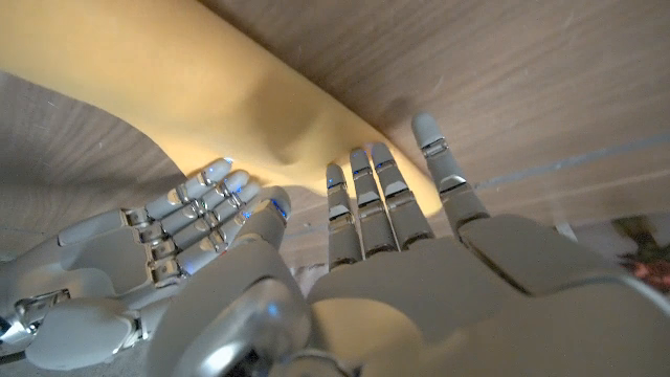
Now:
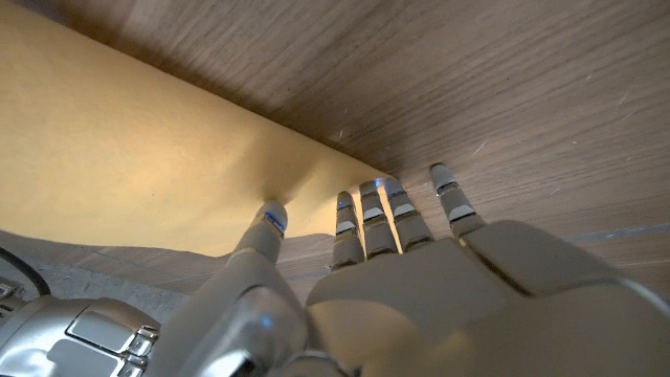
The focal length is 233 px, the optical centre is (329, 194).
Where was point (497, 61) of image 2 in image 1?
out of view
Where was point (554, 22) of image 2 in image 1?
out of view
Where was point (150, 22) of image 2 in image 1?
out of view
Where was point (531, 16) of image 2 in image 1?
out of view
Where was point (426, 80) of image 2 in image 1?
out of view
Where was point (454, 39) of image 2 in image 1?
out of view
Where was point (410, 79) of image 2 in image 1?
out of view
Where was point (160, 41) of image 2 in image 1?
out of view
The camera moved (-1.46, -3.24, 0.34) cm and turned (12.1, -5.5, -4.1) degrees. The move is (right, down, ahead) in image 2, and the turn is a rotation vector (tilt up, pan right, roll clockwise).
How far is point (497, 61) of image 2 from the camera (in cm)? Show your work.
Match in image 1: out of view, so can't triangulate
Estimated depth ≈ 9.7 cm
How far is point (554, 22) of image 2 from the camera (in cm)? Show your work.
Match in image 1: out of view, so can't triangulate
Estimated depth ≈ 8.6 cm
